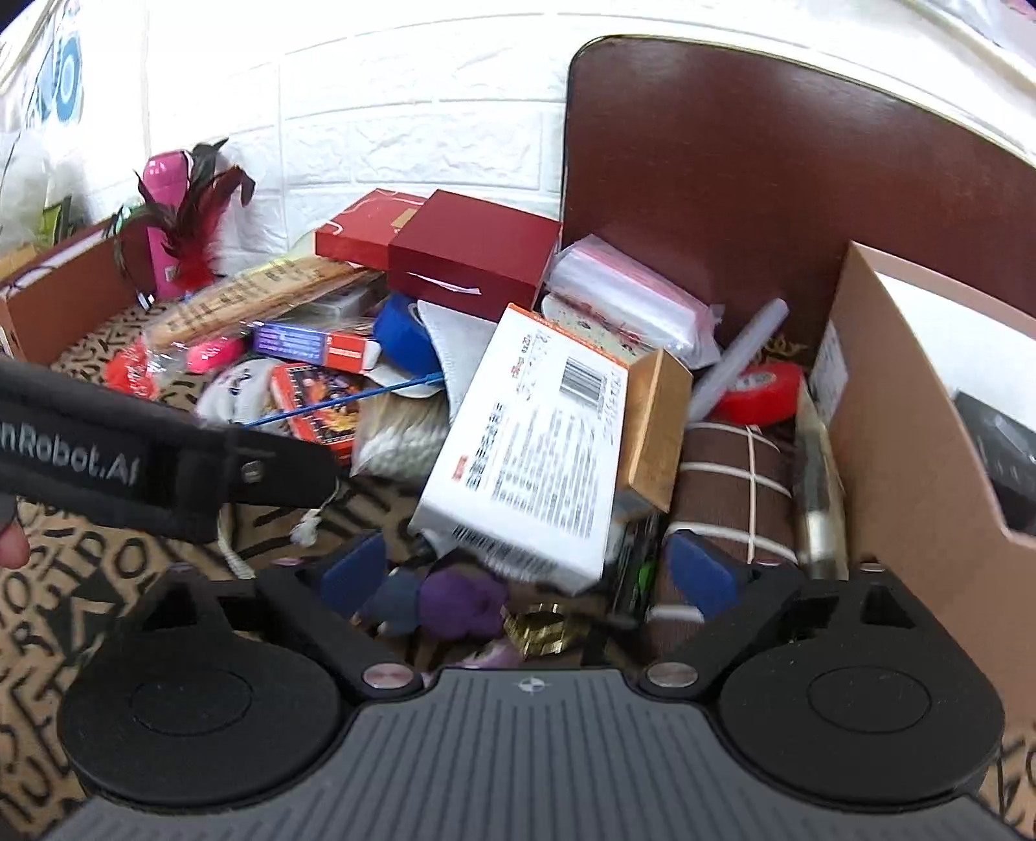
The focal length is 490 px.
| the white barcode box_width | 6.7 cm |
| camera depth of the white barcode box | 17.0 cm |
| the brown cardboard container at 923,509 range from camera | 12.3 cm |
